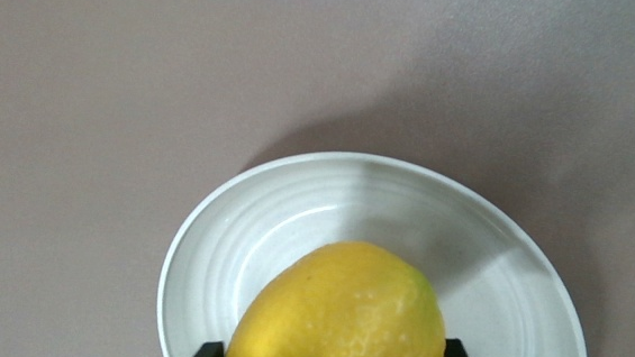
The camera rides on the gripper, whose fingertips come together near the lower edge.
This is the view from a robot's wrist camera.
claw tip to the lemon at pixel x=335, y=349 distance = 2.0 in.
